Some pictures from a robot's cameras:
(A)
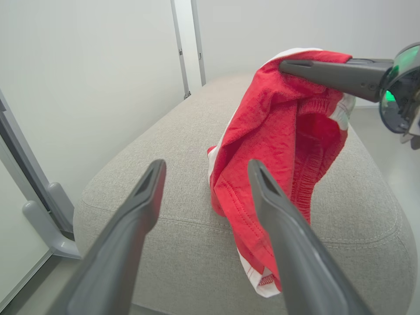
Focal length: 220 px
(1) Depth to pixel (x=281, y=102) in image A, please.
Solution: 18.4 centimeters
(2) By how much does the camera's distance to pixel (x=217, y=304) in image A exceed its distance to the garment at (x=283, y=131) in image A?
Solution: 14.0 centimeters
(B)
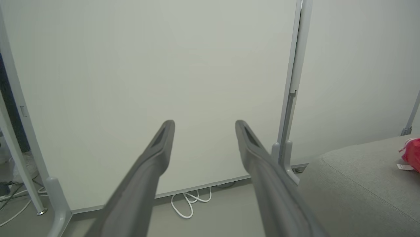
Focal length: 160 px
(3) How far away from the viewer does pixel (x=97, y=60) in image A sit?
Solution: 74.5 centimeters
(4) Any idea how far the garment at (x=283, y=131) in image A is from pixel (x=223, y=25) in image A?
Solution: 129.5 centimeters
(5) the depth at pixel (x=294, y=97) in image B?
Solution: 75.7 centimeters
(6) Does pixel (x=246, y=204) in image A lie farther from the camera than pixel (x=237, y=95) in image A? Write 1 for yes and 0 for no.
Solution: 0
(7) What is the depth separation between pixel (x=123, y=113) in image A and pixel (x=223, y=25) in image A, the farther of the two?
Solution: 33.7 centimeters
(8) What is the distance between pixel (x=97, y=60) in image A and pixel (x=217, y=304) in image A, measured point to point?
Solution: 81.9 centimeters
